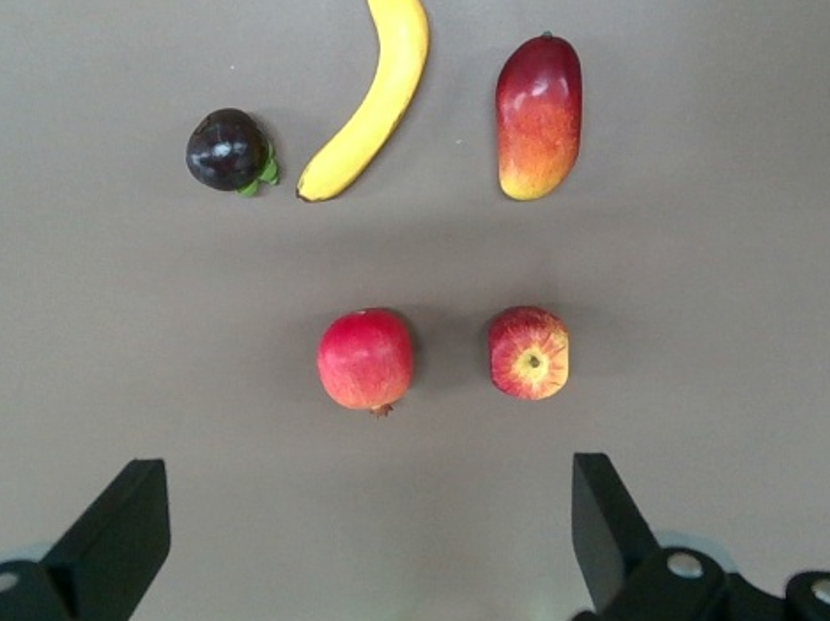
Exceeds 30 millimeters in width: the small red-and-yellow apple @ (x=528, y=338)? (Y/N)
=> Y
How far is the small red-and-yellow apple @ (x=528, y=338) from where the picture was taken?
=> Approx. 522 millimeters
